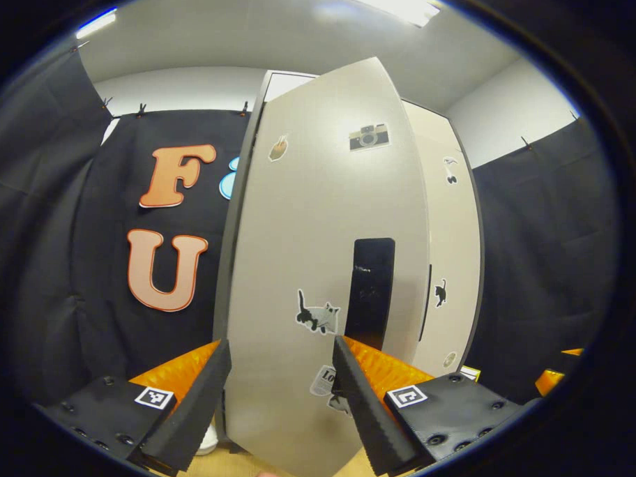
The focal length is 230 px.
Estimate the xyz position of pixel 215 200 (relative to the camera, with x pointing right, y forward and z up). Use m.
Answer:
(-0.353, 0.710, 0.154)

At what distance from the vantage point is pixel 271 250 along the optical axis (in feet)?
0.835

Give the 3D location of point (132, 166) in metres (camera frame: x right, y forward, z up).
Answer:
(-0.708, 0.601, 0.332)

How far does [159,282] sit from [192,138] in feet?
2.143

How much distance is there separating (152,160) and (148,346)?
81.4cm

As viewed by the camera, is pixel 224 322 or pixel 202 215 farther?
pixel 202 215

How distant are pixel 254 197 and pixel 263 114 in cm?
20.0

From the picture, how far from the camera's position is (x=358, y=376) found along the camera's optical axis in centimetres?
9.4

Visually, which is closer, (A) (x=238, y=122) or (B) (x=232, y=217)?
(B) (x=232, y=217)

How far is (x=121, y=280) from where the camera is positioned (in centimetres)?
53.9

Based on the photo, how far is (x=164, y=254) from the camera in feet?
1.981

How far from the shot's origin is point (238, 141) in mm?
791

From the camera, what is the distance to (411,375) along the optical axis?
0.089m

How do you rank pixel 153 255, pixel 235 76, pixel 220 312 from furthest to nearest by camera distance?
pixel 235 76
pixel 153 255
pixel 220 312

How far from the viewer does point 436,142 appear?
433mm

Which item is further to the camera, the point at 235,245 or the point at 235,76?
the point at 235,76

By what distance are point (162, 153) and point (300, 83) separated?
612 mm

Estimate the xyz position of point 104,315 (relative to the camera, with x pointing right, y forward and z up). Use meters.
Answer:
(-0.752, 0.475, -0.326)

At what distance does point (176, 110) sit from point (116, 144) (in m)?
0.334

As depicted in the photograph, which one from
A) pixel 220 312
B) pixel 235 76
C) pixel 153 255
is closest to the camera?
pixel 220 312

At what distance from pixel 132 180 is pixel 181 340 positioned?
69.8cm

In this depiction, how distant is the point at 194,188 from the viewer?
2.247 ft

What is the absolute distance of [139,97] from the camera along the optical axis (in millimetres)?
633
